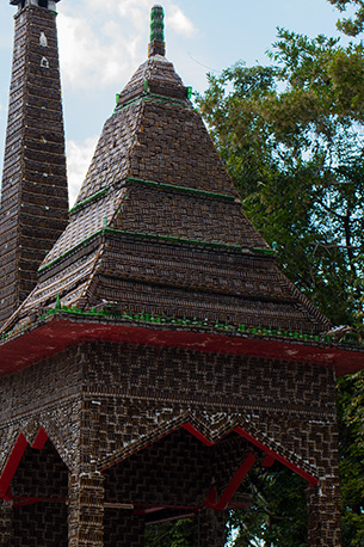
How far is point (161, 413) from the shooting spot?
13181mm

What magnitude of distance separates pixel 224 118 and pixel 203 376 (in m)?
12.0

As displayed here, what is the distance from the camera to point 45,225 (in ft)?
54.8

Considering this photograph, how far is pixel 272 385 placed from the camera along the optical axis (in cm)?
1388

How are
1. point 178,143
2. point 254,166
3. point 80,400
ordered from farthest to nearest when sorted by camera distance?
point 254,166, point 178,143, point 80,400

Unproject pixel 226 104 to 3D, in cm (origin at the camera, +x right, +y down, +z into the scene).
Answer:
(87, -334, 2477)

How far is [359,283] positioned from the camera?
22.6 meters

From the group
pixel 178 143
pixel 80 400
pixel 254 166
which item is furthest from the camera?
pixel 254 166

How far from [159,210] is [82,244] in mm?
981

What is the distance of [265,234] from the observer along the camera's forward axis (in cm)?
2390

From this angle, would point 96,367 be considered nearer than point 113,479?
Yes

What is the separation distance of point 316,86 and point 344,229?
9.31 ft

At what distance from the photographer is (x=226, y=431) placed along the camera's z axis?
1340 cm

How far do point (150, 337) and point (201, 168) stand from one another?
2998 millimetres

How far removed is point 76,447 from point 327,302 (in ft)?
37.2

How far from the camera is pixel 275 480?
23860 millimetres

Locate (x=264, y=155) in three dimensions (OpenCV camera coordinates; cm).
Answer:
(159, -226, 2407)

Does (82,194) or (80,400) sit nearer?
(80,400)

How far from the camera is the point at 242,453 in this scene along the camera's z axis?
1543 cm

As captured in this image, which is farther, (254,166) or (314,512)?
(254,166)

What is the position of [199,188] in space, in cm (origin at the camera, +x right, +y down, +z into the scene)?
(22, -103, 1507)

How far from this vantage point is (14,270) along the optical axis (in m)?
16.4

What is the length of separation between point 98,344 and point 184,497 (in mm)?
3709
